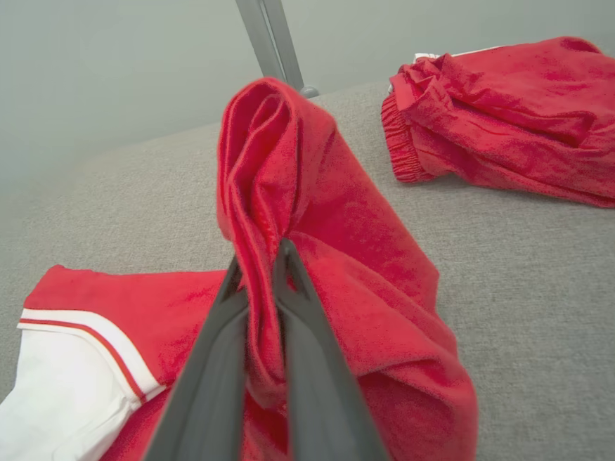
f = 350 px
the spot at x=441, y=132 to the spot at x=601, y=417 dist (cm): 15.4
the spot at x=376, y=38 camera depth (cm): 57.3
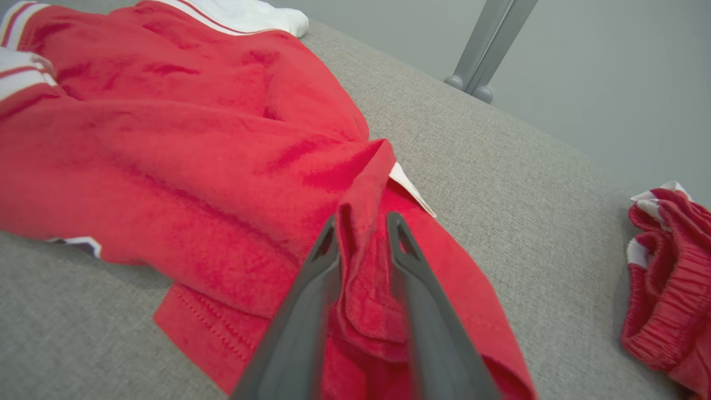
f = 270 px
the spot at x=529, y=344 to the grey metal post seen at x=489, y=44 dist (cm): 47.2
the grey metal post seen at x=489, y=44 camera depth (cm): 44.6
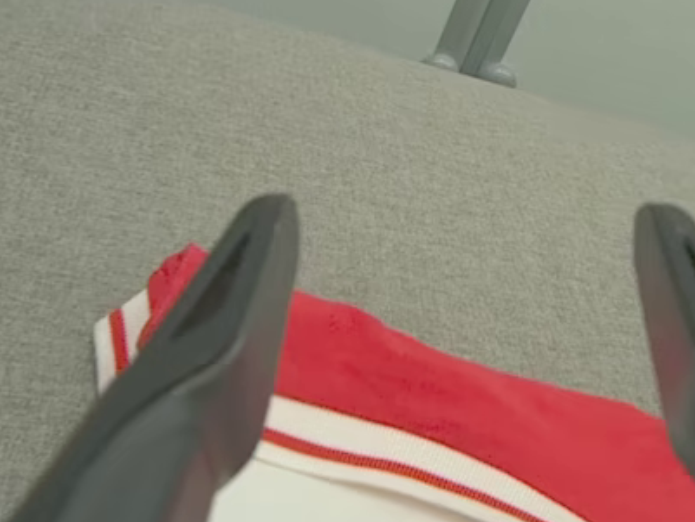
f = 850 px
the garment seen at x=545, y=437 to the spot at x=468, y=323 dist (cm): 4.6
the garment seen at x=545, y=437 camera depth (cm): 23.4
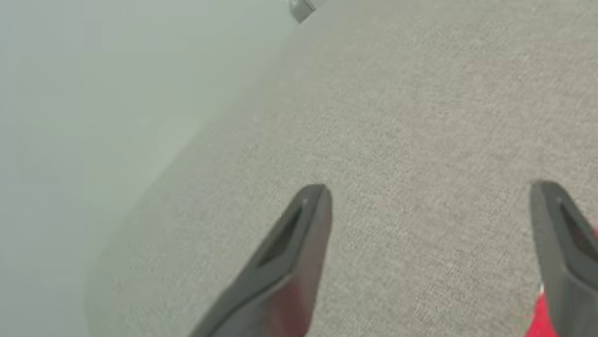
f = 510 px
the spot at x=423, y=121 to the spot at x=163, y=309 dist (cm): 22.3
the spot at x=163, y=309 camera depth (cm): 38.0
